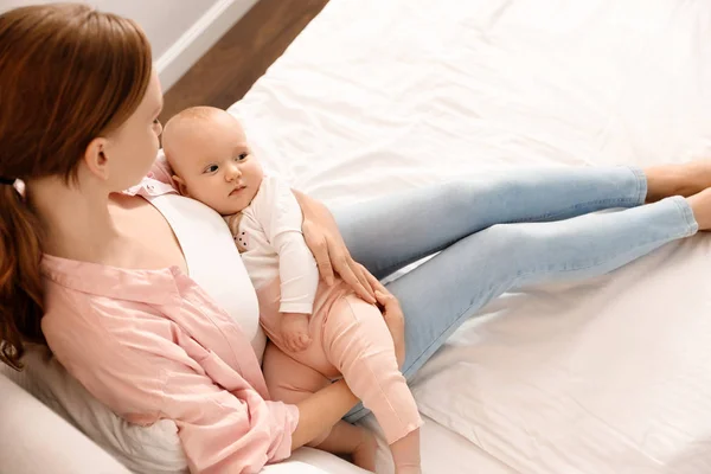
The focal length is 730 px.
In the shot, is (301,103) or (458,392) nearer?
(458,392)

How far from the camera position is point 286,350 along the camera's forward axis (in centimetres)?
114

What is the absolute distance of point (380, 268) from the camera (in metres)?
1.27

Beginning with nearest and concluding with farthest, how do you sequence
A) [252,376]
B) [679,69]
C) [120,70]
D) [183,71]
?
[120,70]
[252,376]
[679,69]
[183,71]

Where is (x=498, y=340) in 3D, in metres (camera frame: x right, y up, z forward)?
(0.24, -0.18, 1.23)

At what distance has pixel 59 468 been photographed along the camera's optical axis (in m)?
0.78

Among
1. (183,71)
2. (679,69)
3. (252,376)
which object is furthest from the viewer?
(183,71)

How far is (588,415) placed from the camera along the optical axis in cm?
113

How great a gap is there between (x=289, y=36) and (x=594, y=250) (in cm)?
160

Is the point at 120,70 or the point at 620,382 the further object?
the point at 620,382

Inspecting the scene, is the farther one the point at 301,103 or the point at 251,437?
the point at 301,103

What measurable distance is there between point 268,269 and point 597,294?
0.57 m

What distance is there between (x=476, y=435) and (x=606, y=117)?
74 centimetres

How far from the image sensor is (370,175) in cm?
147

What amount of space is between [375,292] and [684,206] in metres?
0.59

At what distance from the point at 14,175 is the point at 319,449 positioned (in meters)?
0.58

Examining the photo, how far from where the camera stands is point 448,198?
4.10 feet

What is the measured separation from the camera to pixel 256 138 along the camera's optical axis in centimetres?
154

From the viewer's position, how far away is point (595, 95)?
60.3 inches

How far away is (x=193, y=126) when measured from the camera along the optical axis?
1148mm

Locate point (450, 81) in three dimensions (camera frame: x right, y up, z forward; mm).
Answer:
(210, 342, 1593)

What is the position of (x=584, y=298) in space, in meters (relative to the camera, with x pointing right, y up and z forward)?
(0.40, -0.11, 1.26)

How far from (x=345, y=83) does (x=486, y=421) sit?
2.72 ft
